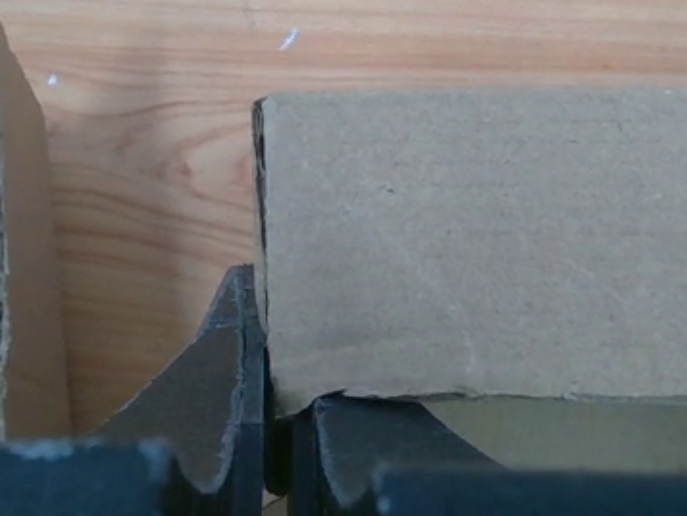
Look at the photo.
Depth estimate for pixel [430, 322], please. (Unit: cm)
9.4
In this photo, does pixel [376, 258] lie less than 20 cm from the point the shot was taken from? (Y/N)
Y
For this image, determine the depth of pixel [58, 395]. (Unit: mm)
182
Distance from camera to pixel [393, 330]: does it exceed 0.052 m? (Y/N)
Y
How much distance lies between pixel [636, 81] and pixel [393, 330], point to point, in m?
0.148
